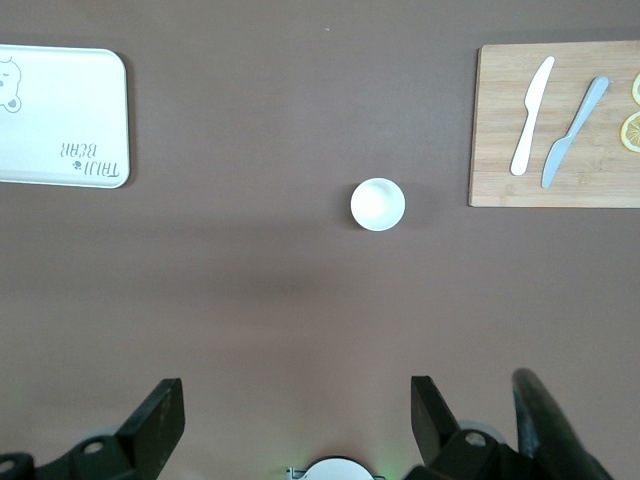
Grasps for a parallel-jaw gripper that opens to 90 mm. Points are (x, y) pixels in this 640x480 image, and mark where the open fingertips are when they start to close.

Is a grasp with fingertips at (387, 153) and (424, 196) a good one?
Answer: No

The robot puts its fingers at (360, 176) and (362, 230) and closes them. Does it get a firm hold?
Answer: Yes

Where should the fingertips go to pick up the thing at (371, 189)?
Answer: [[351, 217], [400, 184]]

